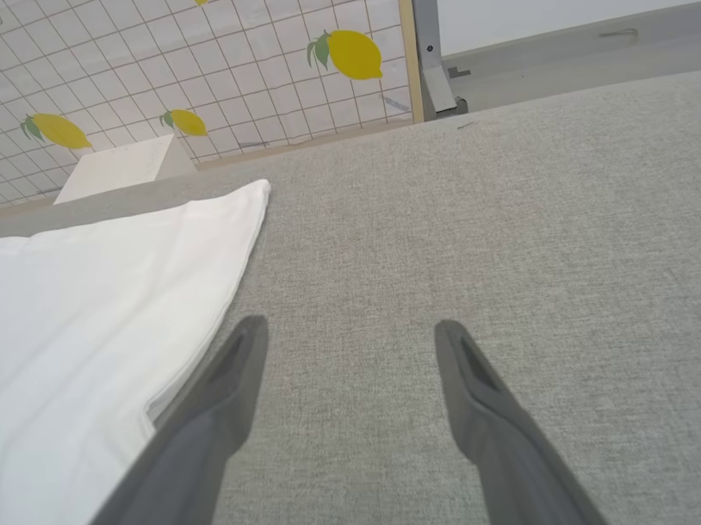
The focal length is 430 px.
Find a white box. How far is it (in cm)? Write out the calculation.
Position in the image: (126, 167)
Edges: (68, 179), (186, 152)
Span in the image = √((186 - 68)² + (179 - 152)²) = 121 px
Actual span ≈ 23.9 cm
Distance from the camera = focal length × actual span / span in the image = 430 × 23.9 / 121 = 84.9 cm
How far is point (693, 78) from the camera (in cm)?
26.0
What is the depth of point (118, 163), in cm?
81.8
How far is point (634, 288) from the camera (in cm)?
17.4
